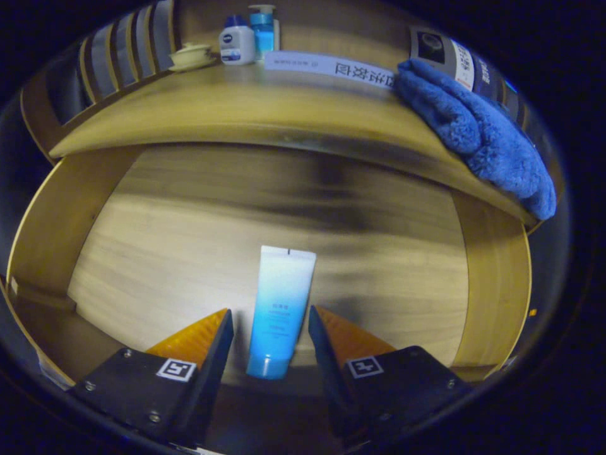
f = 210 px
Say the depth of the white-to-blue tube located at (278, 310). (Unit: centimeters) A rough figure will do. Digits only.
15
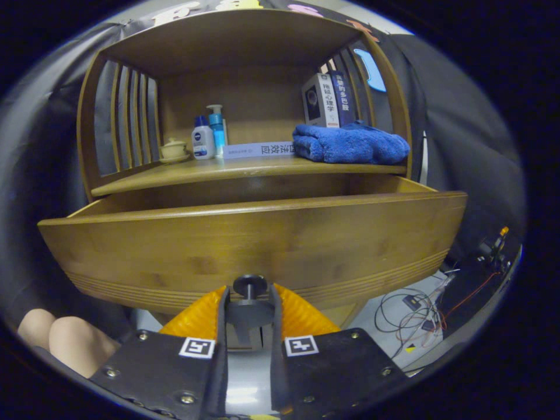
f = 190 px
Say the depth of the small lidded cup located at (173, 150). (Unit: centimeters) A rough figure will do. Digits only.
44
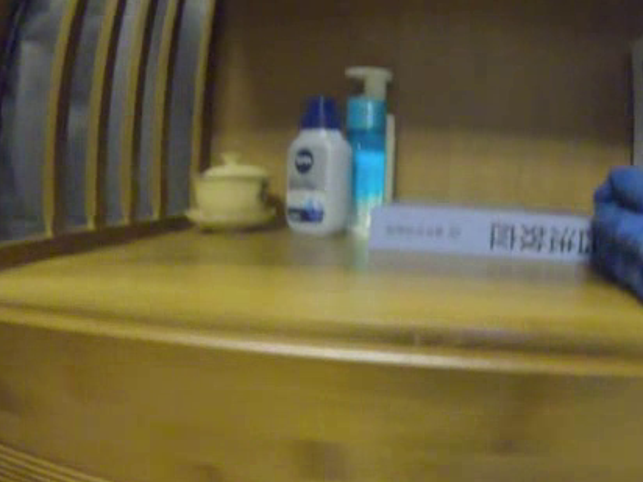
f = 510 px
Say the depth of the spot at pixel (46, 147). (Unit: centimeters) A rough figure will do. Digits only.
33
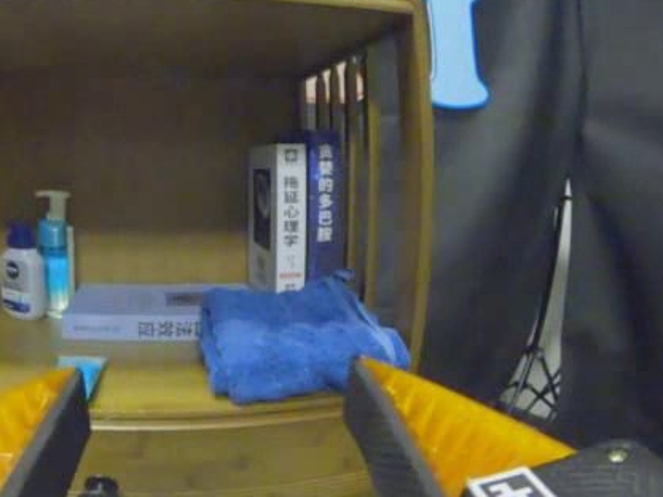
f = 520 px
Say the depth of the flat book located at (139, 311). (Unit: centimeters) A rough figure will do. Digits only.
57
